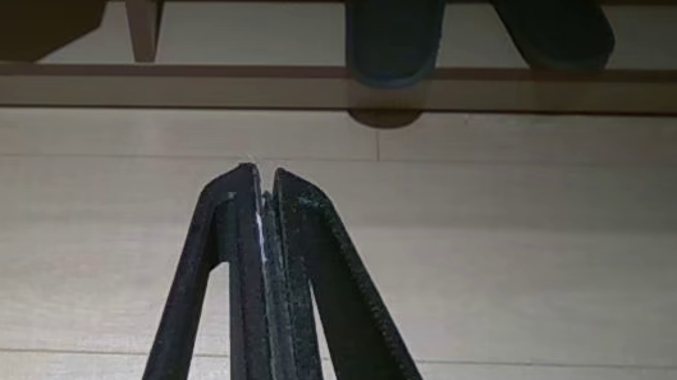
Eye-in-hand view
- Say the depth of the spot at (552, 47).
- 79.1 cm.
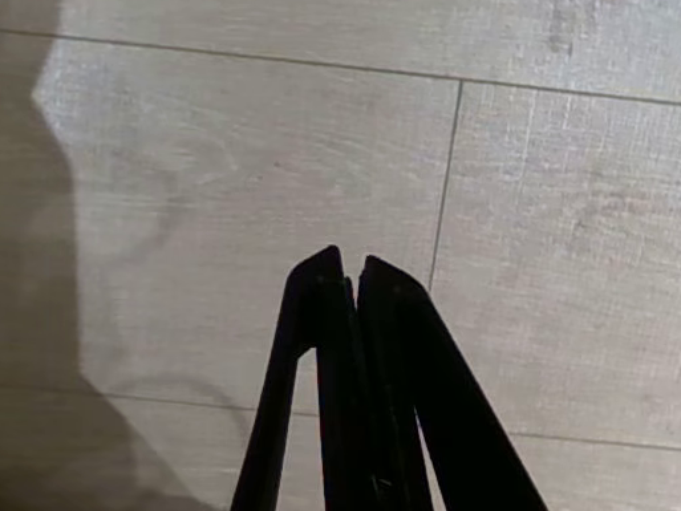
- Say the depth of the spot at (239, 147).
- 46.1 cm.
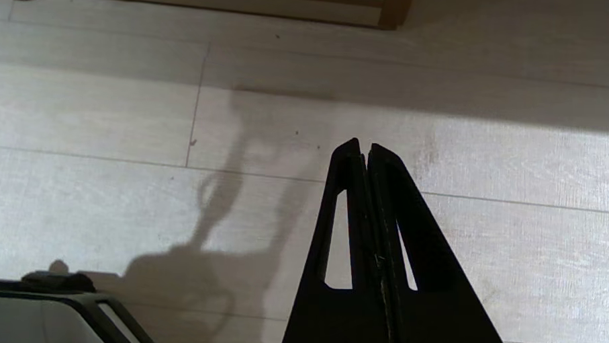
- Say the depth of the spot at (454, 177).
- 62.3 cm.
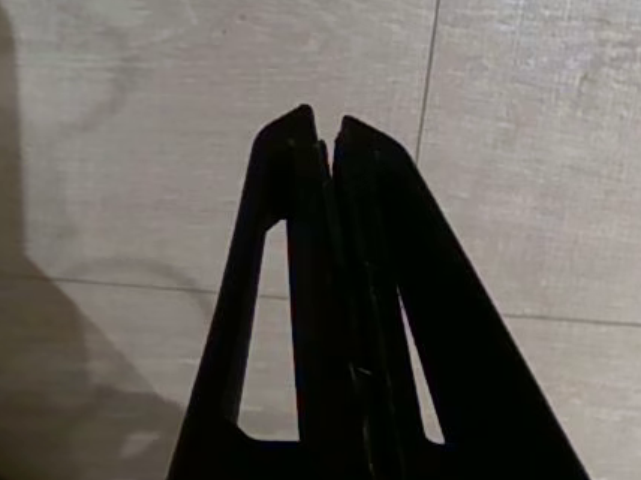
- Say the depth of the spot at (183, 133).
- 47.4 cm.
